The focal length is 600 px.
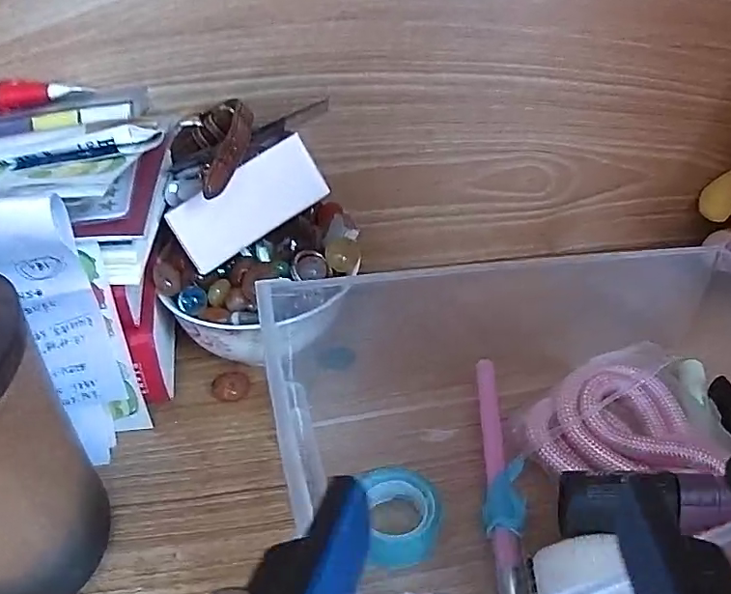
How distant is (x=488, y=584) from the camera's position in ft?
0.71

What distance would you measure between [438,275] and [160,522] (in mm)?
166

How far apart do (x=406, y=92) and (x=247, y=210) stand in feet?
0.40

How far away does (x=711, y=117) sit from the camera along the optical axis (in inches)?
14.59

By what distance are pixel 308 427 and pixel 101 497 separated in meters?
0.10

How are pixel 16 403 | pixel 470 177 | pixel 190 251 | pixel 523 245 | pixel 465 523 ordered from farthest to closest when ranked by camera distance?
1. pixel 523 245
2. pixel 470 177
3. pixel 190 251
4. pixel 465 523
5. pixel 16 403

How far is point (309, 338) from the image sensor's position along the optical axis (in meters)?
0.27

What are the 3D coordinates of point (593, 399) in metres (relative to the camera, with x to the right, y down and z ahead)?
(0.104, 0.047, 0.256)

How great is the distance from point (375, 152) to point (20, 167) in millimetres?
204

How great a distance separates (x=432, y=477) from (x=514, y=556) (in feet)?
0.19

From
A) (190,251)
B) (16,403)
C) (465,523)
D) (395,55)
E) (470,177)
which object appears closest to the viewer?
(16,403)

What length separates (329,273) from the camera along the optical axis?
0.971 feet

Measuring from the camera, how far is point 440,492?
253mm

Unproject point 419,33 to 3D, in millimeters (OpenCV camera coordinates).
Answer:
(24, -146, 306)

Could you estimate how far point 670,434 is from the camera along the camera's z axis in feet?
0.78

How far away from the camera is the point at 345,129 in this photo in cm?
33.2

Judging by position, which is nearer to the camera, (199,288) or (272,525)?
(272,525)

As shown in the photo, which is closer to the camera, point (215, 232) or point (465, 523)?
point (465, 523)

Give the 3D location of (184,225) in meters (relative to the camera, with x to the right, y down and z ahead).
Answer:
(-0.083, -0.033, 0.261)

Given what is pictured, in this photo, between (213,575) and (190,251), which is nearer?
(213,575)

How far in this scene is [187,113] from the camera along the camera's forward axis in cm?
30.6

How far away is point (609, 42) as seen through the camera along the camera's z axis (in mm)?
327

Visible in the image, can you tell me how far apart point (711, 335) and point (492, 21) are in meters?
0.22
